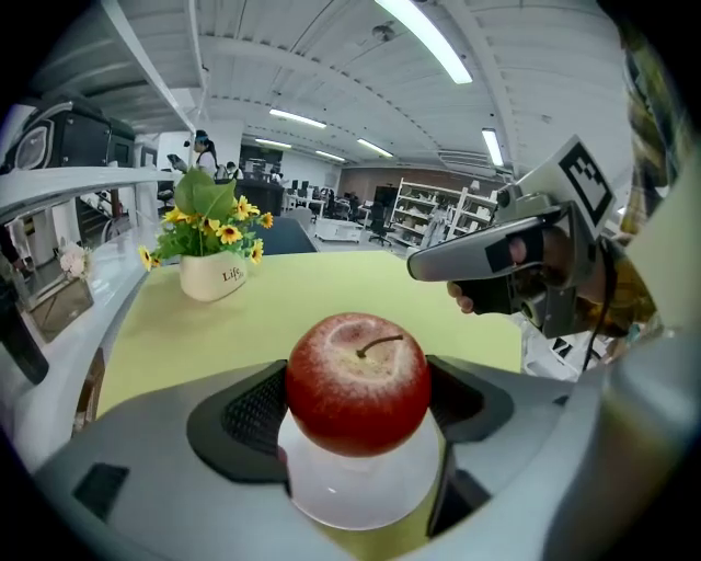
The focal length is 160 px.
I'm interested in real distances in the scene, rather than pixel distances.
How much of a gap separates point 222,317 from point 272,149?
701.0 centimetres

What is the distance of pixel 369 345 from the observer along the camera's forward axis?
0.222 feet

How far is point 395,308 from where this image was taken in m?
0.349

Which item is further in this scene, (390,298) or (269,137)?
(269,137)

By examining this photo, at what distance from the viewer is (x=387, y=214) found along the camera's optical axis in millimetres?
4848

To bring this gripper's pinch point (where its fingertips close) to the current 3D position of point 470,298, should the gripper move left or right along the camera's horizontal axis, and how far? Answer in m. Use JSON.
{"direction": "right", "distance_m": 0.106}

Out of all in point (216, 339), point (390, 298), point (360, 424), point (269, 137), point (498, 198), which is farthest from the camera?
point (269, 137)

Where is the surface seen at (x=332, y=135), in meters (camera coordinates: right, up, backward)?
(-0.649, 4.329, -3.984)

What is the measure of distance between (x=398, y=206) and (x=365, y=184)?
1.505 meters

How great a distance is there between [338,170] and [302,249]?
19.447 ft

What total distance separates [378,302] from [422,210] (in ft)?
15.459

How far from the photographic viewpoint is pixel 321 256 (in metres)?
0.518

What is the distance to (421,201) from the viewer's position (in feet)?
13.529

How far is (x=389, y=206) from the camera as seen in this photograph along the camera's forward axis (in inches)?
187.81

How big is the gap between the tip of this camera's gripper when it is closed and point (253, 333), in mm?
179

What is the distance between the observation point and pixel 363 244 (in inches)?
151.76

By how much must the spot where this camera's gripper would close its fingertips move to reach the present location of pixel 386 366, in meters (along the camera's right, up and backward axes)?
(0.004, 0.020, 0.049)

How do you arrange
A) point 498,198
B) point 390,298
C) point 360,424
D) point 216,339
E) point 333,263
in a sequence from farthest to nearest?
point 333,263
point 390,298
point 216,339
point 498,198
point 360,424

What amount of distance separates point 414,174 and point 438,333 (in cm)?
536.5

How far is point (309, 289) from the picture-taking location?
1.105 feet

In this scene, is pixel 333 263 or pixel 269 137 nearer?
pixel 333 263

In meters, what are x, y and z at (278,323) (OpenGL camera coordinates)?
(-0.114, -0.064, -0.236)

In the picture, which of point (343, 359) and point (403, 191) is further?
point (403, 191)

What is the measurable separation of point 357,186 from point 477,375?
6199mm

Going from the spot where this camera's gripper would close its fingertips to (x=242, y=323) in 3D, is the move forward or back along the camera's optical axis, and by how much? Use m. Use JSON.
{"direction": "forward", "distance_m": 0.106}

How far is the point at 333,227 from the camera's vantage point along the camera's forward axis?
338.0 centimetres

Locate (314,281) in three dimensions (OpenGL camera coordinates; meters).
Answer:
(-0.090, 0.001, -0.374)
